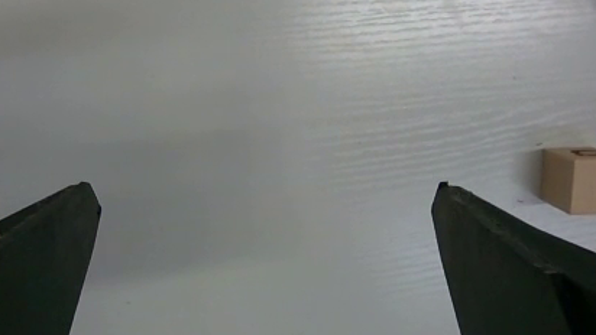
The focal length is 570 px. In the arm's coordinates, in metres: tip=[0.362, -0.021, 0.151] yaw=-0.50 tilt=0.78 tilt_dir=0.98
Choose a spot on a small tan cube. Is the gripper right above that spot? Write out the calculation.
Small tan cube: pixel (582, 176)
Spot straight below the gripper: (247, 137)
Error right in the picture ≈ 0.167 m
Error up in the picture ≈ -0.020 m
Picture right, in the arm's axes = (cos(yaw), sin(yaw)) = (cos(-0.50), sin(-0.50)) = (0.878, -0.479)
Picture up, in the arm's axes = (-sin(yaw), cos(yaw)) = (0.479, 0.878)
Move = error right × picture right + error up × picture up = 0.167 × (0.878, -0.479) + (-0.020) × (0.479, 0.878) = (0.137, -0.098) m
Target = tip + move = (0.362, -0.021) + (0.137, -0.098) = (0.499, -0.119) m
Distance to move = √(0.137² + (-0.098)²) = 0.168 m
Lined up (within 0.02 m)? 0.168 ≥ 0.02, so no
